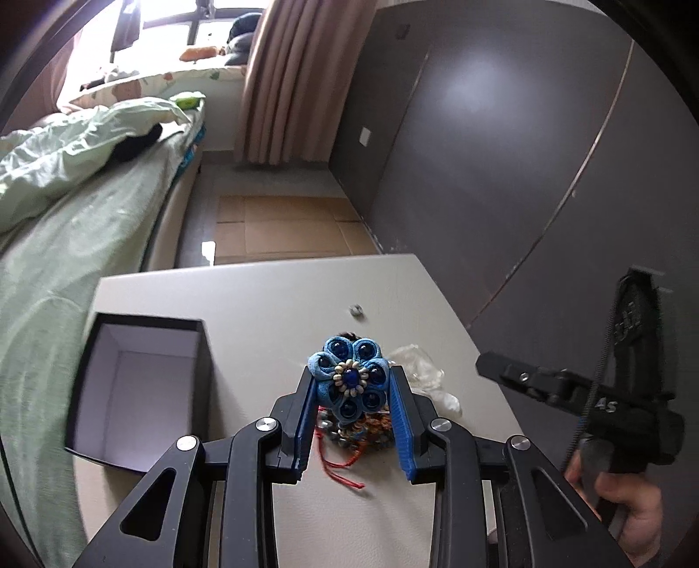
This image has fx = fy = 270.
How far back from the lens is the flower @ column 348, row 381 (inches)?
Roughly 4.2 in from the viewpoint.
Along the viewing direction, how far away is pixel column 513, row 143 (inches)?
I'd say 19.4 in.
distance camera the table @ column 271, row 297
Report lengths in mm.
It's about 276 mm away.
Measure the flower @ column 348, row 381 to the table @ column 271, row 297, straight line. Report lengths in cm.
That's roughly 19.2 cm.
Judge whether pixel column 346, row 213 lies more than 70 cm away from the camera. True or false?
true
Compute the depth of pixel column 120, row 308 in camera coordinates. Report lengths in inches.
Maybe 8.2 in.
